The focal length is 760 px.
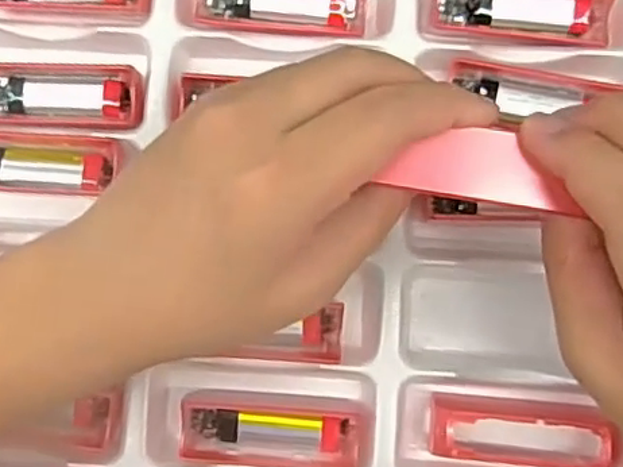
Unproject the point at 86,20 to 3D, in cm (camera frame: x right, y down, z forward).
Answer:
(-10.6, -10.0, 35.2)

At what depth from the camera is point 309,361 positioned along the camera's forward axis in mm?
342

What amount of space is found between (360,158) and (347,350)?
0.16 metres

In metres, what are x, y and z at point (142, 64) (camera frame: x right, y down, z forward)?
(-0.078, -0.078, 0.348)

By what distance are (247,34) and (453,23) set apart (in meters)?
0.10

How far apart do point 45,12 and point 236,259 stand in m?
0.20

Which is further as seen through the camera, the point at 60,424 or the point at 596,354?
the point at 60,424

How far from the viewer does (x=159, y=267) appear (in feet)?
0.75

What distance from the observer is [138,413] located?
34.2 cm

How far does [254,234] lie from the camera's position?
0.22 meters

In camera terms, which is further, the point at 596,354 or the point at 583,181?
the point at 596,354

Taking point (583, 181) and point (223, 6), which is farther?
point (223, 6)

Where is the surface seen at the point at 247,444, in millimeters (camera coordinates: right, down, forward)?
(-29, 95, 344)

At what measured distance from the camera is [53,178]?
34.7 centimetres

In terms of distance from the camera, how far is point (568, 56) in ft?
1.18

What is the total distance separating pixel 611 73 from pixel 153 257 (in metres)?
0.24

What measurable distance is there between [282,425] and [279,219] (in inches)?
5.96

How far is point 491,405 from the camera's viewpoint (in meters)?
0.35

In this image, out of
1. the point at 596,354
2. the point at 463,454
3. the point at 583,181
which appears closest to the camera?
the point at 583,181

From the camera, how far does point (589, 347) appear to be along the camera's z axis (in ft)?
0.82

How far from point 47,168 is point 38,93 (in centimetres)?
3.6

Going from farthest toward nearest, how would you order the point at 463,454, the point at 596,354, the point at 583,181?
1. the point at 463,454
2. the point at 596,354
3. the point at 583,181

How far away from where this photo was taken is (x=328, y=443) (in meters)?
0.34
